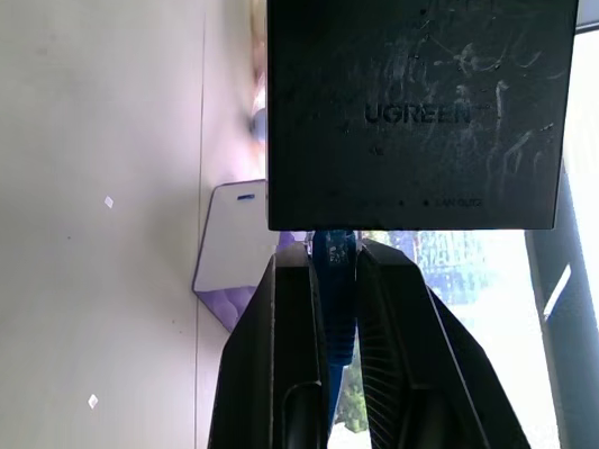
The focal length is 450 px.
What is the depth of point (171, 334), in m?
0.270
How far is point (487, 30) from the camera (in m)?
0.074
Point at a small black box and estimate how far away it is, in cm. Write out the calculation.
Pixel: (417, 98)
Edges: (267, 108), (565, 106)
Size in the image = sqrt((565 - 267)^2 + (108 - 106)^2) = 298 px
Real size: about 5.2 cm
Depth = focal length * real size / size in the image = 450 * 5.2 / 298 = 7.9 cm
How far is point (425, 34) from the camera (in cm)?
7.4
